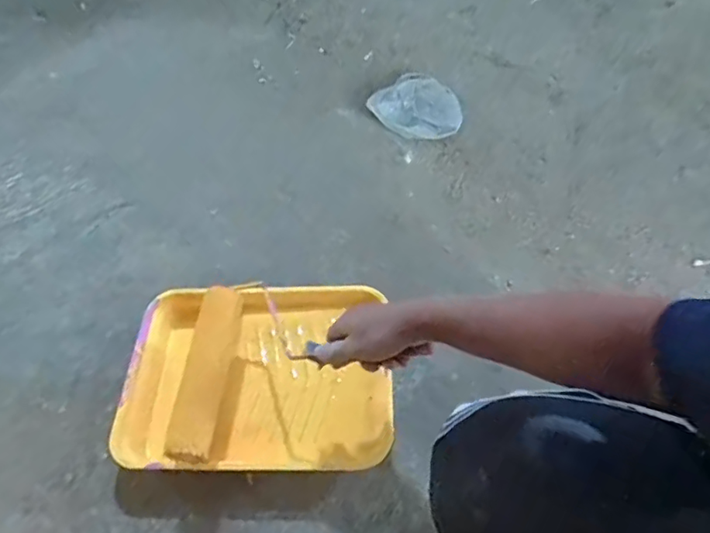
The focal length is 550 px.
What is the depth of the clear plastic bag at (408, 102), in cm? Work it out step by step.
Edge pixels: (365, 105), (460, 105)
Physical size ≈ 21.2 cm
Apparent size = 460 − 365 = 95 px
Depth = focal length × physical size / apparent size = 550 × 21.2 / 95 = 122.7 cm
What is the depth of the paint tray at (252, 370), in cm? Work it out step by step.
Edge pixels: (125, 378), (392, 378)
Physical size ≈ 39.7 cm
Apparent size = 392 − 125 = 267 px
Depth = focal length × physical size / apparent size = 550 × 39.7 / 267 = 81.8 cm
